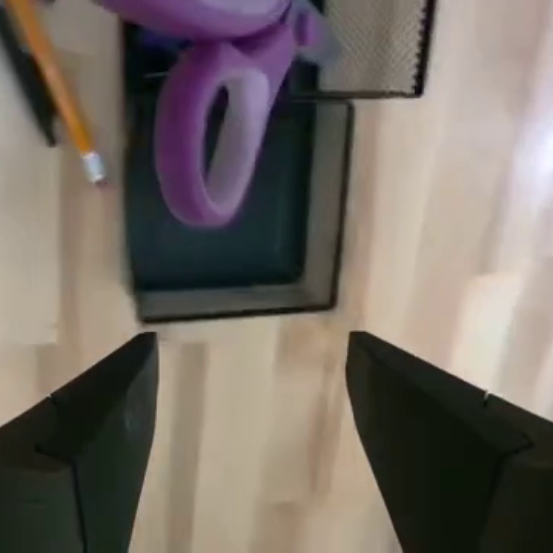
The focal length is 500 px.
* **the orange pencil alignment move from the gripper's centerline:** left: 3.8 inches, up: 3.0 inches
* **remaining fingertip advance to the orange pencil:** 6.6 inches
